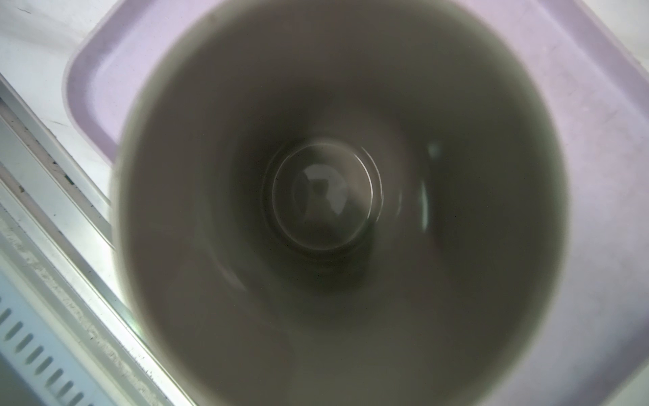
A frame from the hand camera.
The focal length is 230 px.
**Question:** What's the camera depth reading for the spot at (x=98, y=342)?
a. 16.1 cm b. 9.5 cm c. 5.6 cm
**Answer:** a.

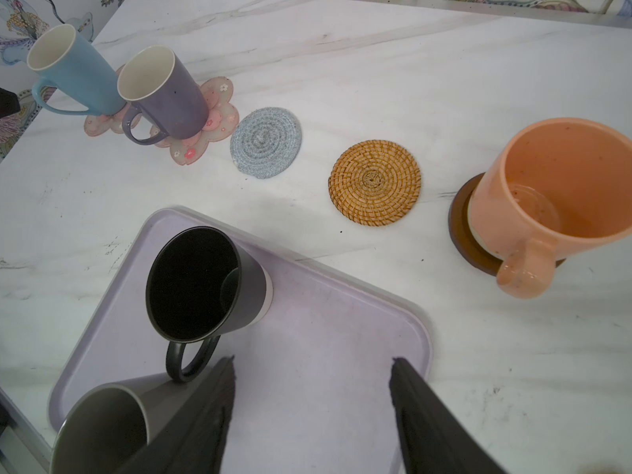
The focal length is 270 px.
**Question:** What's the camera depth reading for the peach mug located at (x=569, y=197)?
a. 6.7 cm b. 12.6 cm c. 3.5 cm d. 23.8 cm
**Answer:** d.

